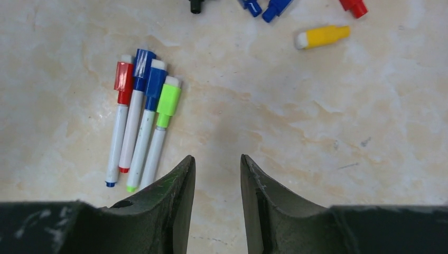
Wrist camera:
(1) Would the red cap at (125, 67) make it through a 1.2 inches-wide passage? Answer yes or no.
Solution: yes
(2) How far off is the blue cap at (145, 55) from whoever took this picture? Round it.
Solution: roughly 7 inches
